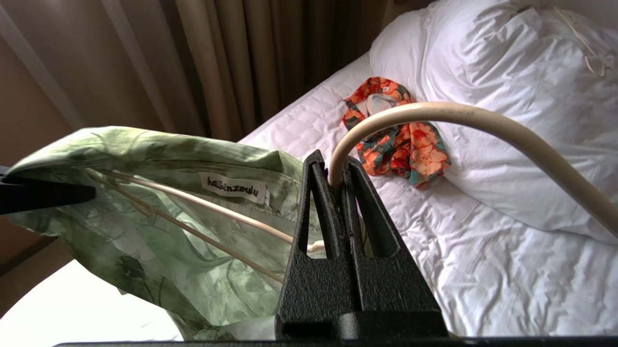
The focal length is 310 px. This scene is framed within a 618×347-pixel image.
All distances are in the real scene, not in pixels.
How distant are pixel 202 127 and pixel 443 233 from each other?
1512 mm

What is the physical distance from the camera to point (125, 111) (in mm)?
1570

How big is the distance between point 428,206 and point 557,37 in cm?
52.0

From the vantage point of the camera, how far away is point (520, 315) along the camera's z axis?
67.6 cm

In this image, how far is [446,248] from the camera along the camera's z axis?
783mm

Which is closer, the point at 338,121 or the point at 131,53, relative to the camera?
the point at 338,121

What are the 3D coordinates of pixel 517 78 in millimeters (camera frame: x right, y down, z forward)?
(509, -237, 756)

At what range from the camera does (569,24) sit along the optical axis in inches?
31.08

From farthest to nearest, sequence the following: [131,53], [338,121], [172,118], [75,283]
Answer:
[172,118] > [131,53] > [338,121] > [75,283]

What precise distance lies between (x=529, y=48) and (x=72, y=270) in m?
1.223

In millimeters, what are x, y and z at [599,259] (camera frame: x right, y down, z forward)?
(714, 208, 760)

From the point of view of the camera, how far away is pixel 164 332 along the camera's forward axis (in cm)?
64.5

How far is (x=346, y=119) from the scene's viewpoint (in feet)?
3.456

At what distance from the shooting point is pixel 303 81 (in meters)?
2.009

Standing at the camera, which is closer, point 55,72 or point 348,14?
point 55,72

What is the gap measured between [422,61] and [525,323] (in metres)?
0.779

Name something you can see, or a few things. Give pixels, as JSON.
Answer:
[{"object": "hanger", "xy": [463, 117]}]

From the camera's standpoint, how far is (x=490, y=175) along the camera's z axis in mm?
814
